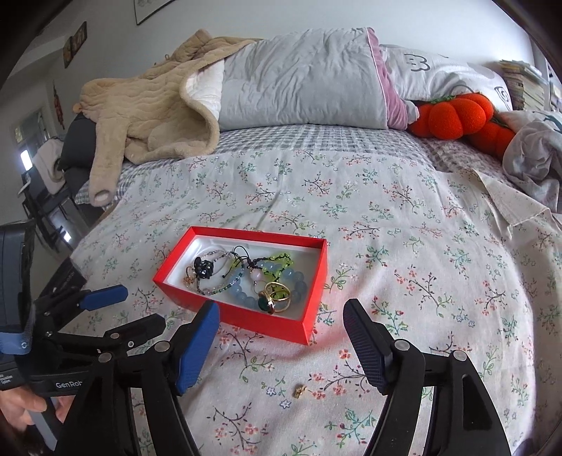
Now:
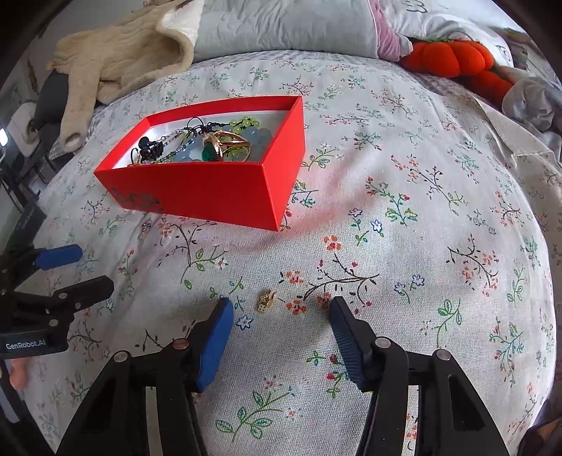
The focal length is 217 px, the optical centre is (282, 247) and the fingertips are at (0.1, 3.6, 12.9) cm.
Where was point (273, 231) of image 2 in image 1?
[304, 345]
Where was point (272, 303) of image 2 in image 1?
[304, 392]
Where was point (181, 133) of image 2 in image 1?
[228, 256]
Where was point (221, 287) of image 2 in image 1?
[269, 382]
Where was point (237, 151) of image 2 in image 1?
[281, 294]
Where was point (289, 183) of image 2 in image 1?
[316, 309]
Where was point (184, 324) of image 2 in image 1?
[244, 405]
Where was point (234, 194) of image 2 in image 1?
[280, 328]
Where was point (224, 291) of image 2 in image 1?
[271, 384]
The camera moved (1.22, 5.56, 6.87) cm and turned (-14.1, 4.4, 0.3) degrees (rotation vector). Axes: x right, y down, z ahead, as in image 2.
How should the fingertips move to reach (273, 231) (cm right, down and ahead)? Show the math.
Match in image 1: (304, 345)
Lens distortion: too large to triangulate
Estimated depth ≈ 14.4 cm
Right of the camera = (x - centre x) × depth / focal length = (273 - 282) × 14.4 / 217 = -0.6 cm
Down from the camera = (y - centre y) × depth / focal length = (231 - 247) × 14.4 / 217 = -1.1 cm
From the fingertips = (right, down, depth) - fingertips = (-0.6, -1.1, 14.4) - (0.1, 3.6, 12.9) = (-0.7, -4.7, 1.5) cm
Between the fingers? no
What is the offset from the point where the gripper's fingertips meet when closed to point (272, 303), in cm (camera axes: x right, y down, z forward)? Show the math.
Match in image 1: (304, 392)
Lens distortion: too large to triangulate
Estimated depth ≈ 12.0 cm
Right of the camera = (x - centre x) × depth / focal length = (272 - 282) × 12.0 / 217 = -0.6 cm
Down from the camera = (y - centre y) × depth / focal length = (303 - 247) × 12.0 / 217 = 3.1 cm
From the fingertips = (right, down, depth) - fingertips = (-0.6, 3.1, 12.0) - (0.1, 3.6, 12.9) = (-0.7, -0.5, -0.9) cm
Between the fingers? yes
